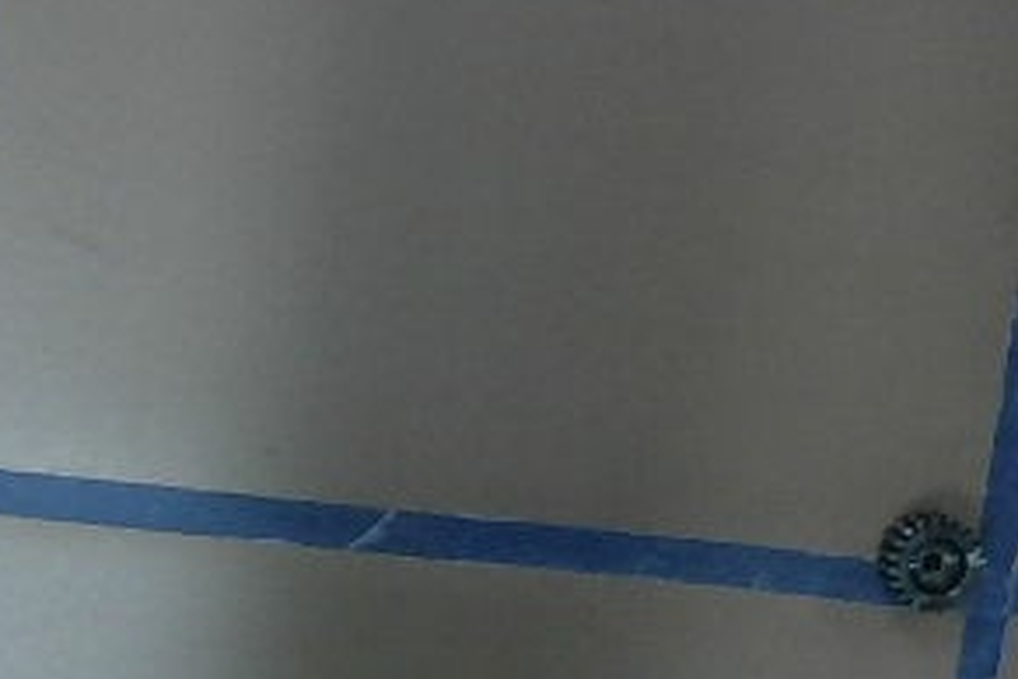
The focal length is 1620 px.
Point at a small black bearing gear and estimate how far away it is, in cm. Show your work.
Position in the image: (932, 554)
Edge pixels: (879, 561), (981, 561)
Size in the image = 981 - 879 = 102 px
Real size ≈ 2.2 cm
Distance from the camera = focal length · real size / size in the image = 1620 · 2.2 / 102 = 34.9 cm
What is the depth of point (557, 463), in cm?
35.8
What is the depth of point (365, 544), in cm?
35.8
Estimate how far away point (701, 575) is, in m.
0.361
